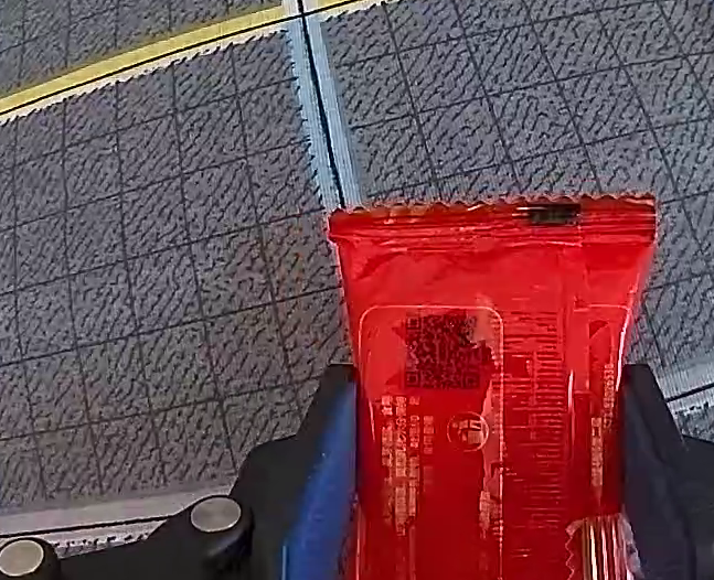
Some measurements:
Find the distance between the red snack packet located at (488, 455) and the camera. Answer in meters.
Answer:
0.110 meters.
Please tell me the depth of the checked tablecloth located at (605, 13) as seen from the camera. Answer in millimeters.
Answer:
144 millimeters.
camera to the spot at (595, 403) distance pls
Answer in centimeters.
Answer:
10.9 centimeters.
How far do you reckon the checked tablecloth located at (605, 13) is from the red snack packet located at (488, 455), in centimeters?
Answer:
10.6 centimeters.
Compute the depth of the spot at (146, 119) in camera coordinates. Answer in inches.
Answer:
6.2 inches.
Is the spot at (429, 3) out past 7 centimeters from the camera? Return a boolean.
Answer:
True
